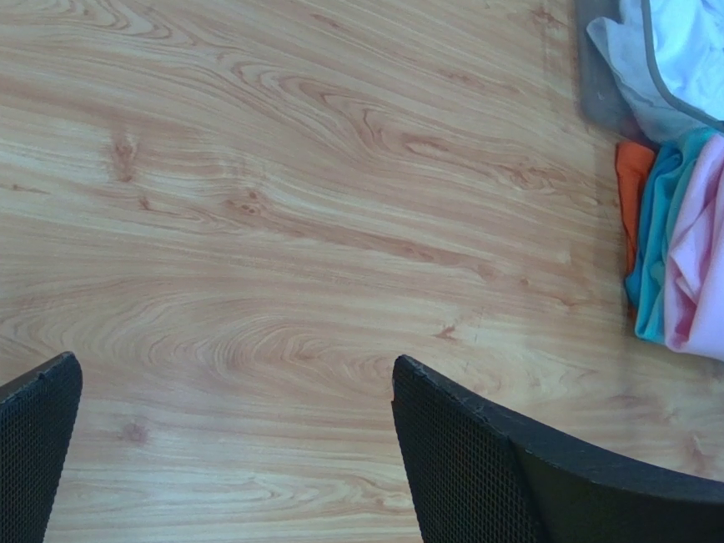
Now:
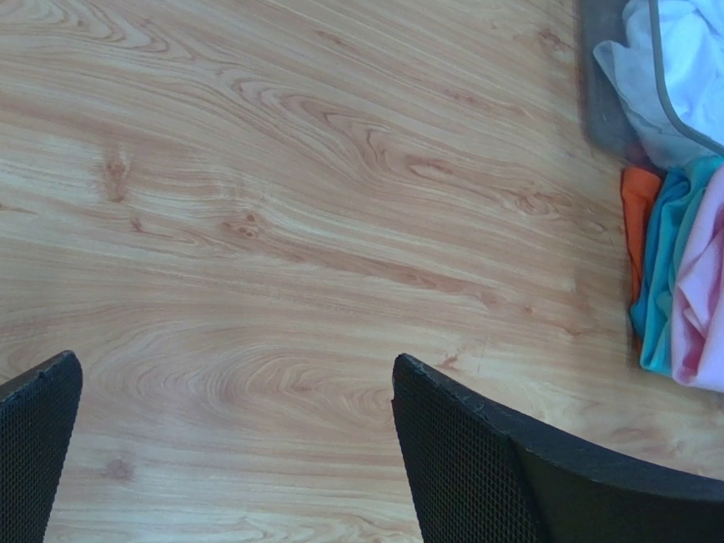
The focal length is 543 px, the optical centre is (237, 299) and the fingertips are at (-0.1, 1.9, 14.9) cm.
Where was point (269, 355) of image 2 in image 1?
[273, 326]
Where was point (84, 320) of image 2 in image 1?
[98, 293]
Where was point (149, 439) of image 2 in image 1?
[162, 404]
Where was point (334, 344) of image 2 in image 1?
[335, 315]
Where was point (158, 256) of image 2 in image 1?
[165, 232]
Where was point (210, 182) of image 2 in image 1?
[213, 161]
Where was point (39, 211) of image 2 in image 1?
[53, 191]
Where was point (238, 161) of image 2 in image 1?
[239, 141]
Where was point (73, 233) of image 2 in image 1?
[85, 212]
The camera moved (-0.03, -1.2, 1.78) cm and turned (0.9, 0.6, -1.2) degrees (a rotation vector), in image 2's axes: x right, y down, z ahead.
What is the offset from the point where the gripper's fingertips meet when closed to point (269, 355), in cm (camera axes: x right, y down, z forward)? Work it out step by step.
Match in image 1: (273, 326)
Lens distortion: small
Without the rotation = (273, 326) rotated by (-0.9, -0.6, 1.2) degrees = (267, 335)
Shift in y = 335 - 355 = -20 px
Pixels from centre = 335 - 299 = 36 px
Depth = (focal length * move down - pixels from centre * move ahead) / shift = (543 * (-1.2) - 36 * 1.78) / (-20) = (-651.6 - 64.08) / (-20) = -715.68 / (-20) = 35.8 cm
Right of the camera = (x - centre x) * depth / focal length = (269 - 237) * 35.8 / 543 = 2.1 cm
Down from the camera = (y - centre y) * depth / focal length = (355 - 299) * 35.8 / 543 = 3.7 cm
Offset = (right, down, depth) - fingertips = (2.1, 3.7, 35.8) - (-0.1, 1.9, 14.9) = (2.2, 1.8, 20.9) cm
Between the fingers? no
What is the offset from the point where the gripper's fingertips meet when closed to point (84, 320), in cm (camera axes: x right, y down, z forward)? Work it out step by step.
Match in image 1: (98, 293)
Lens distortion: small
Without the rotation = (98, 293) rotated by (-0.9, -0.6, 1.2) degrees = (92, 299)
Shift in y = 299 - 320 = -21 px
Pixels from centre = 299 - 299 = 0 px
Depth = (focal length * move down - pixels from centre * move ahead) / shift = (543 * (-1.2) - 0 * 1.78) / (-21) = (-651.6 - 0) / (-21) = -651.6 / (-21) = 31.0 cm
Right of the camera = (x - centre x) * depth / focal length = (84 - 237) * 31.0 / 543 = -8.7 cm
Down from the camera = (y - centre y) * depth / focal length = (320 - 299) * 31.0 / 543 = 1.2 cm
Offset = (right, down, depth) - fingertips = (-8.7, 1.2, 31.0) - (-0.1, 1.9, 14.9) = (-8.6, -0.7, 16.1) cm
Between the fingers? no
